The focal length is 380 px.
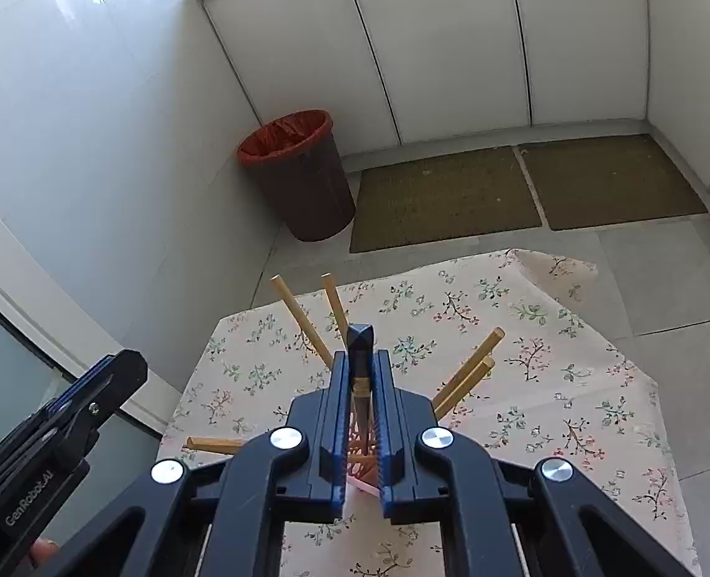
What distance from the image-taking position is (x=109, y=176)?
1.858 feet

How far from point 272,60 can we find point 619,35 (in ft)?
3.233

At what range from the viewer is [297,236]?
43.48 inches

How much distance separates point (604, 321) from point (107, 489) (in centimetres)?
89.2

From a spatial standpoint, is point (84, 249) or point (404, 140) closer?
point (84, 249)

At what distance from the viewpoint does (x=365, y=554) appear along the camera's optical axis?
12.39 inches

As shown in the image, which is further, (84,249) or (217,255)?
(217,255)

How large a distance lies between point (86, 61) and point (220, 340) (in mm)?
572

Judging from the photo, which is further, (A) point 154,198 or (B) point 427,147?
(B) point 427,147

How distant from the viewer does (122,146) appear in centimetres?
59.3

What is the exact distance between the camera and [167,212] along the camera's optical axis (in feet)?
2.345

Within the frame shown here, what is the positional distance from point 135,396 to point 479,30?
1.076 metres

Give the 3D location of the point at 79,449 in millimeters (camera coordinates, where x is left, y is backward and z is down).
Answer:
(93, -96, 55)

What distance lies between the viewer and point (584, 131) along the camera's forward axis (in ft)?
3.174

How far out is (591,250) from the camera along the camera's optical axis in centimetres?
75.3

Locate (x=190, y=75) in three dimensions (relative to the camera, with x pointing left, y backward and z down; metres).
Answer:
(0.409, -0.774, -0.517)

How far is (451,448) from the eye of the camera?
7.1 cm
